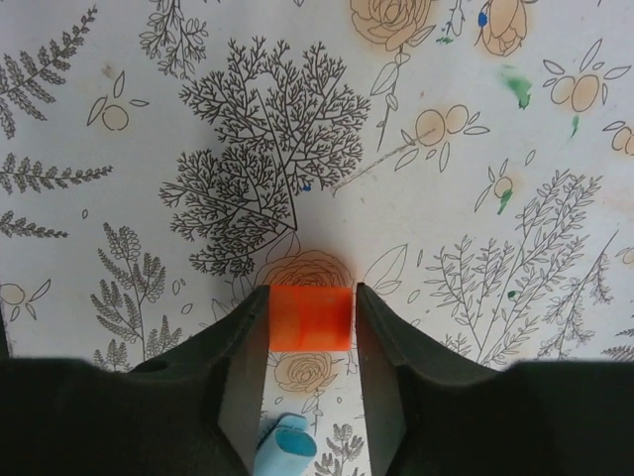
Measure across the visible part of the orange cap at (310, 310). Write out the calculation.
True span ≈ 2.3 cm
Edges: (310, 287), (310, 350)
Apparent span = 350 - 287 = 63 px
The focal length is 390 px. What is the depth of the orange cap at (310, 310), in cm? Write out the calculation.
Distance from the camera = focal length · true span / apparent span = 390 · 2.3 / 63 = 14.2 cm
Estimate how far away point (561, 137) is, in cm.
14.8
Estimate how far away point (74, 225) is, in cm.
12.7
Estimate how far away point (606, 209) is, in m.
0.168
